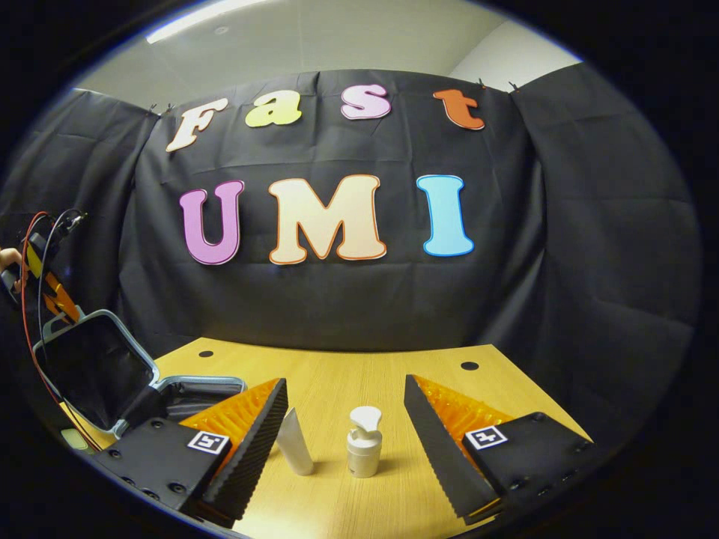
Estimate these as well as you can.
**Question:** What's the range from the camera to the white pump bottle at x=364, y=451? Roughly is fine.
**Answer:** It's roughly 21 centimeters from the lens.

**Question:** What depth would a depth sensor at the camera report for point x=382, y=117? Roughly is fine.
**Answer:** Somewhere near 80 centimeters.

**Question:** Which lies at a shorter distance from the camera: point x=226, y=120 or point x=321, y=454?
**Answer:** It's point x=321, y=454.

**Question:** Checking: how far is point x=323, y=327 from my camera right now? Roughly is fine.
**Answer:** The camera is 78 centimeters from point x=323, y=327.

